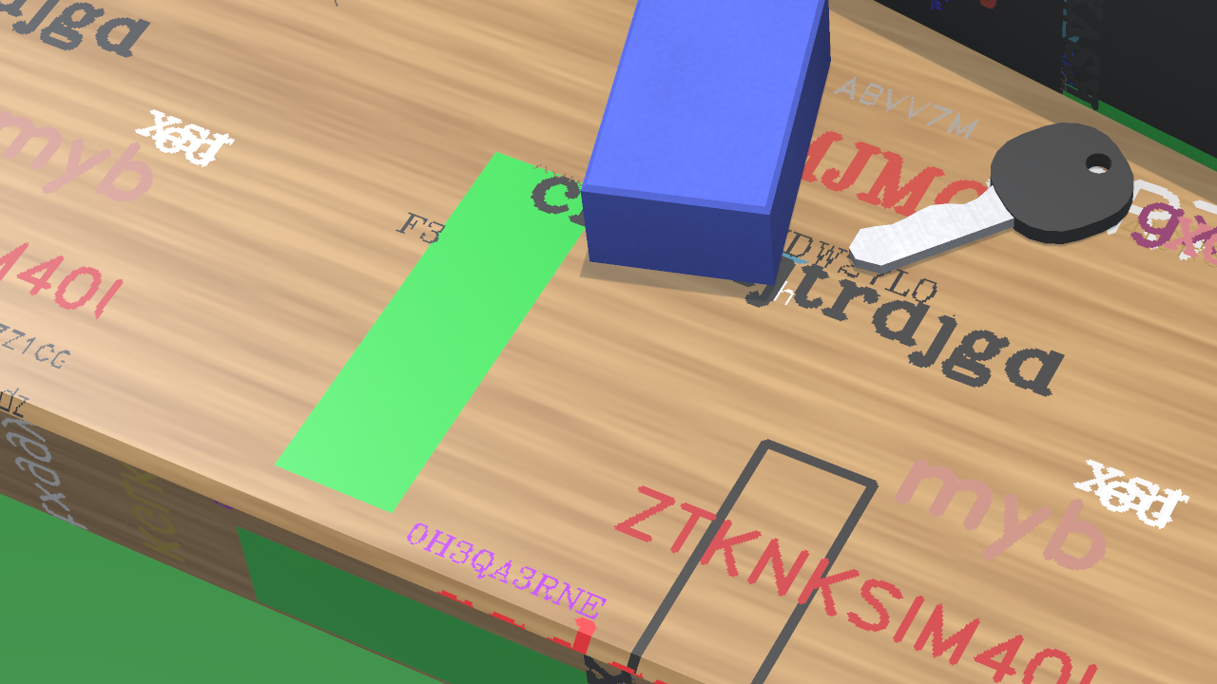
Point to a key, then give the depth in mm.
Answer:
(1018, 198), 526 mm

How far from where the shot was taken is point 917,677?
18.87 inches

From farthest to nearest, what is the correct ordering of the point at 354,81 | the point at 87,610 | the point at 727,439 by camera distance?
the point at 87,610 → the point at 354,81 → the point at 727,439

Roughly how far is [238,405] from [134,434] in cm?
1.6

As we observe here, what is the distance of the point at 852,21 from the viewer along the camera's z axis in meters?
0.555

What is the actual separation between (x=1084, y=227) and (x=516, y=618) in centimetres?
10.6

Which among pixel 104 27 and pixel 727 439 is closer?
pixel 727 439

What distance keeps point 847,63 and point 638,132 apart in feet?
0.153

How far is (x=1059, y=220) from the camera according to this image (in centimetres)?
52.3

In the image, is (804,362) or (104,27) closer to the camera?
(804,362)

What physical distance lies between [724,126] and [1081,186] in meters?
0.056

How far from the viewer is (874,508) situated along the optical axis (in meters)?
0.497

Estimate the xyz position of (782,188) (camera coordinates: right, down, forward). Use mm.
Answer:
(26, -23, 517)

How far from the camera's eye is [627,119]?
1.712 ft

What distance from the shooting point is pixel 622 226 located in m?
0.519

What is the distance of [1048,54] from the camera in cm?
53.7

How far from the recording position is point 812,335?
20.36 inches

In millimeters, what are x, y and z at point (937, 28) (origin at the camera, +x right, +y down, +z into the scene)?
(52, -50, 550)
